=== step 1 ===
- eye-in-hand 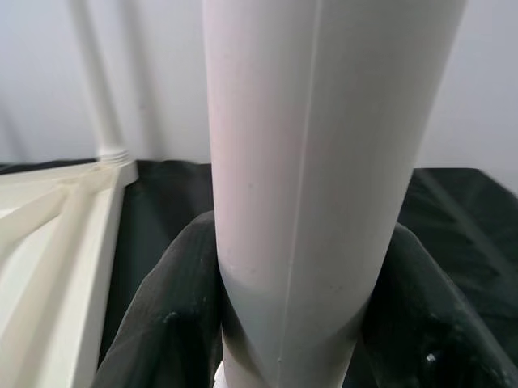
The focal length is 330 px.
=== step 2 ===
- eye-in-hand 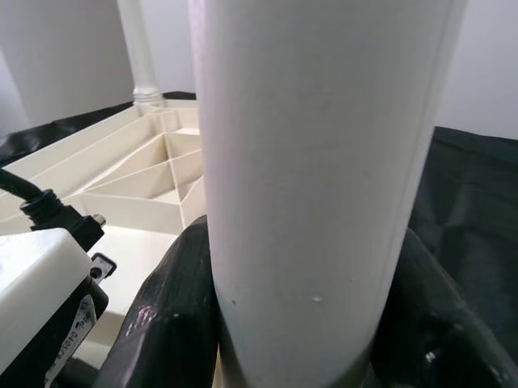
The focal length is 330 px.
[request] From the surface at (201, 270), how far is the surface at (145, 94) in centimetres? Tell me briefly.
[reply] Close to 55.6cm.
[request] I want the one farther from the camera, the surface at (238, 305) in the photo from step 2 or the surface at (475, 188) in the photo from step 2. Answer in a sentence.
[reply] It's the surface at (475, 188) in the photo from step 2.
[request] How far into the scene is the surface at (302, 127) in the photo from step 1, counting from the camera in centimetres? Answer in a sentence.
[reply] I'd say 5.2cm.
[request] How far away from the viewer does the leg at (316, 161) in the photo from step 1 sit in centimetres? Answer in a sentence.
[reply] I'd estimate 5.2cm.
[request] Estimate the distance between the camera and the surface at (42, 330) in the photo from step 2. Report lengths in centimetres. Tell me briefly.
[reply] 9.5cm.
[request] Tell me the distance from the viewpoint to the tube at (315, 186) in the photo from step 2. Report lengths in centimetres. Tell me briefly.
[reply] Close to 5.1cm.
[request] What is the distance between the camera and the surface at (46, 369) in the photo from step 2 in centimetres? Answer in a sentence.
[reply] I'd say 9.7cm.
